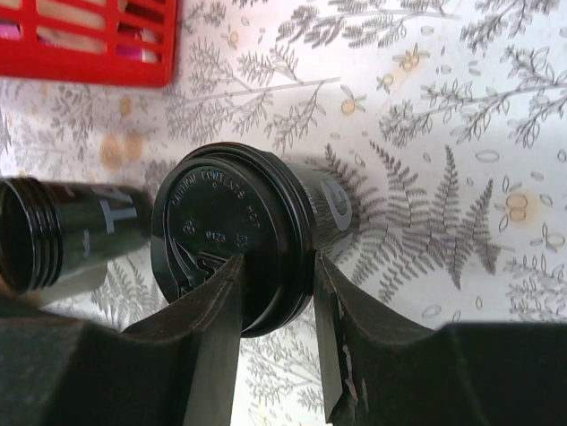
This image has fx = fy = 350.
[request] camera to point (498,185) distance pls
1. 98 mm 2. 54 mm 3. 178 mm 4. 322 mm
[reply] 3.
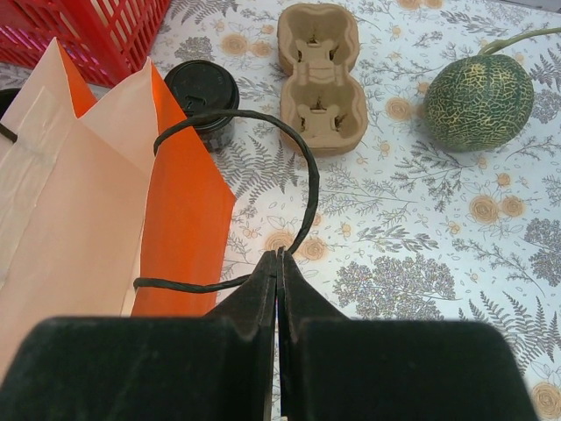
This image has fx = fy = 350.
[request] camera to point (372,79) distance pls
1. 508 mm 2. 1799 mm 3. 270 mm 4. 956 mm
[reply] 1.
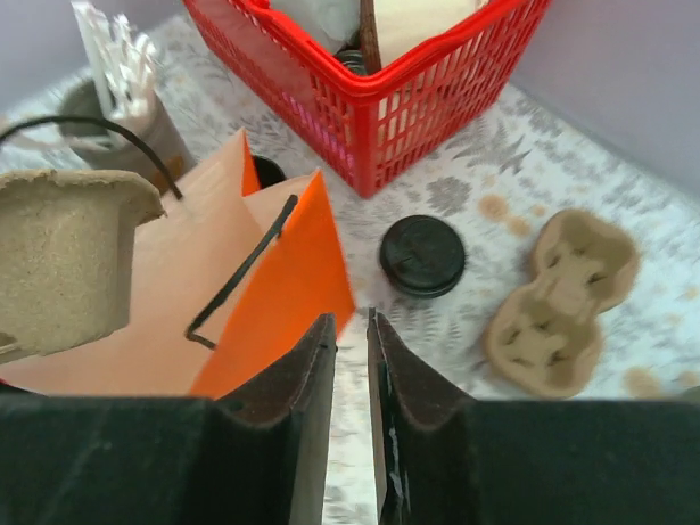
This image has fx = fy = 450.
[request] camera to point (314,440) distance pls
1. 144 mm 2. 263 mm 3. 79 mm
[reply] 3.
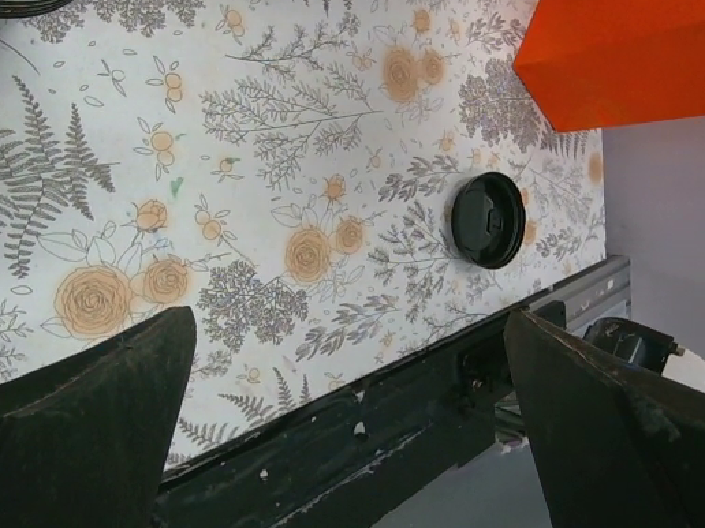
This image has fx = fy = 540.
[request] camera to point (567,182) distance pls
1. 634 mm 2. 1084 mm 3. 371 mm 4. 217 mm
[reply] 1.
